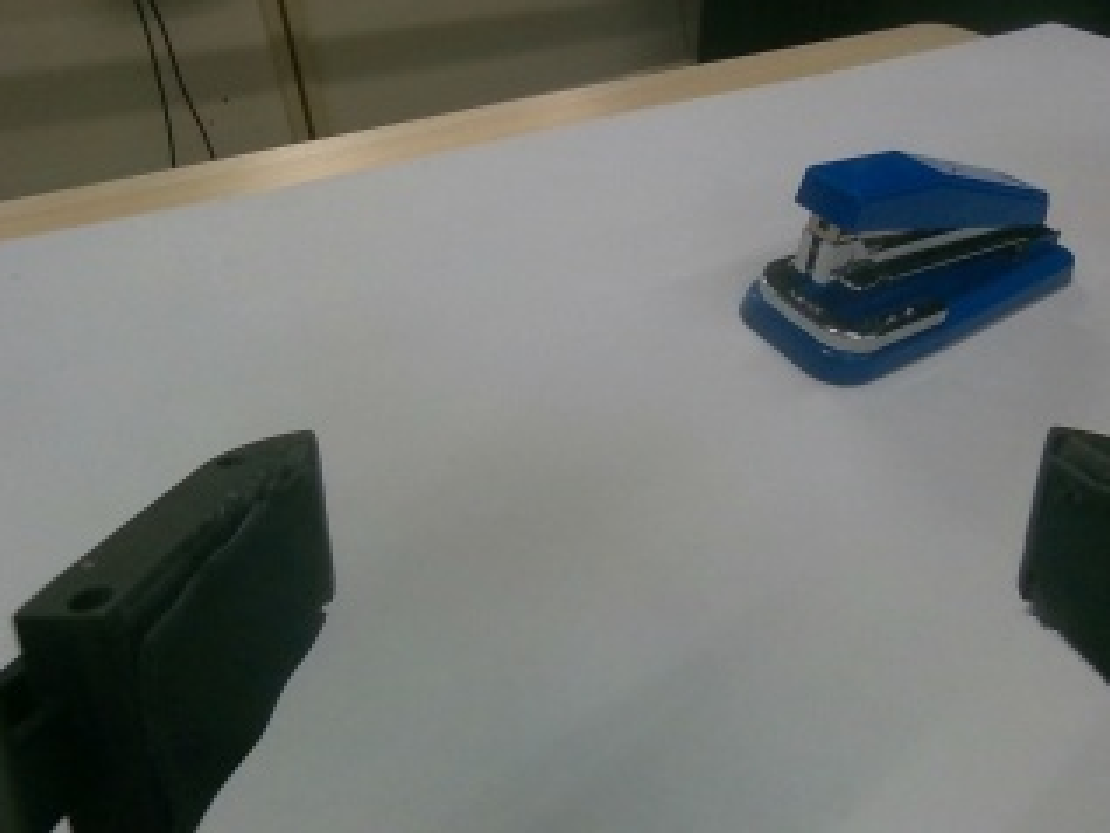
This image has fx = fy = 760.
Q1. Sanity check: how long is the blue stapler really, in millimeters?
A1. about 113 mm

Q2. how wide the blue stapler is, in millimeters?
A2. about 72 mm

